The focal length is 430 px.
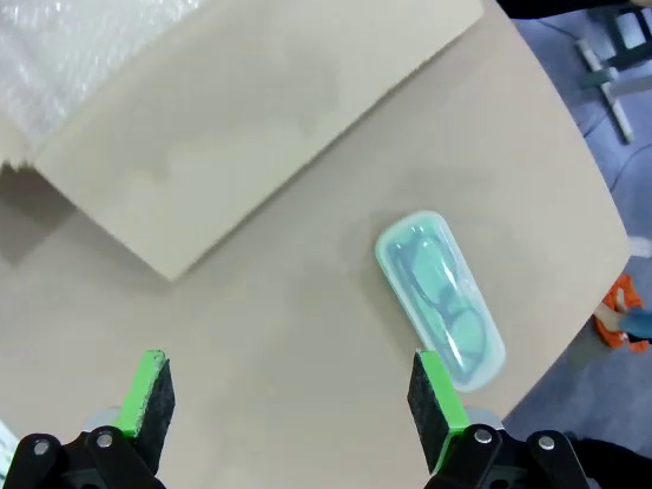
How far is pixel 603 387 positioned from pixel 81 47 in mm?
2153

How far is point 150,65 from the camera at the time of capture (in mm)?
194

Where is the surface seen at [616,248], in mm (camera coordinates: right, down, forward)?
(334, 3, 413)

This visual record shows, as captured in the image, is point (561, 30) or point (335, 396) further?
point (561, 30)

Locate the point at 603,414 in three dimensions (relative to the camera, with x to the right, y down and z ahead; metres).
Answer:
(1.341, 0.812, 1.639)

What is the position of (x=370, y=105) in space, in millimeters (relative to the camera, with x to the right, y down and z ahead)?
(33, -103, 304)

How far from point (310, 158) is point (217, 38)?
11.4 cm

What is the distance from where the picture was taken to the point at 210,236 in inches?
10.98

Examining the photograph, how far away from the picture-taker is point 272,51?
9.19 inches

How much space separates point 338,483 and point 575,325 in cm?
29.6

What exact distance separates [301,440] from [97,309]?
0.20m

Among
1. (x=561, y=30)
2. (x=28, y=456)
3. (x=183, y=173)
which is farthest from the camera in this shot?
(x=561, y=30)

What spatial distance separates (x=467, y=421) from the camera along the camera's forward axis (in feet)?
0.32

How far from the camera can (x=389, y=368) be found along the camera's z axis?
1.146ft

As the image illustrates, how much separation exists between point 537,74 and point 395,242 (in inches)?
9.36

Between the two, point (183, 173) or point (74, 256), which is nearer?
point (183, 173)

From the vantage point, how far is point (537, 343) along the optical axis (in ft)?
1.28

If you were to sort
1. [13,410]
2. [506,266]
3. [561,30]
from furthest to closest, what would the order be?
[561,30]
[506,266]
[13,410]

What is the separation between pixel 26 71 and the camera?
250 millimetres

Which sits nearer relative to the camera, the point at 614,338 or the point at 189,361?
the point at 189,361

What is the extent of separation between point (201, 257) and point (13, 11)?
0.874 ft

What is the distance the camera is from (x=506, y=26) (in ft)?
1.17

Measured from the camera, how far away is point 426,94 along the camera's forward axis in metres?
0.34
